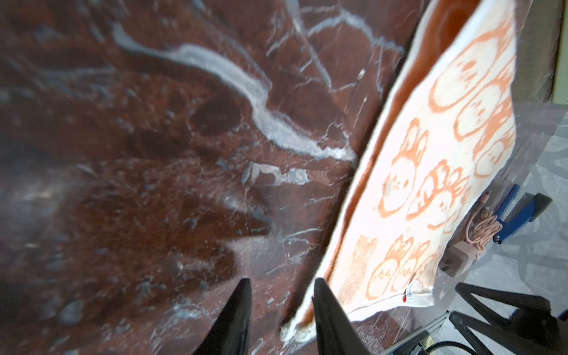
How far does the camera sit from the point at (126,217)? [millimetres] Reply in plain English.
In this image, the depth of the point at (126,217) is roughly 67 millimetres.
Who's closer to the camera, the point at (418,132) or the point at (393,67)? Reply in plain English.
Of the point at (418,132) and the point at (393,67), the shallower in depth is the point at (393,67).
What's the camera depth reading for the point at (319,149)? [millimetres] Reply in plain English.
The point at (319,149) has a depth from the camera of 102 millimetres.
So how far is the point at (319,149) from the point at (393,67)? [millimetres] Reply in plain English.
A straight line from the point at (319,149) to the point at (393,67) would be 62 millimetres long.
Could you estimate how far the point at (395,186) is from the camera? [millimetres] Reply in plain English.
The point at (395,186) appears at a camera distance of 143 millimetres.
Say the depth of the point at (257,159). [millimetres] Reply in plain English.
Relative to the camera, the point at (257,159) sits at a depth of 85 millimetres.
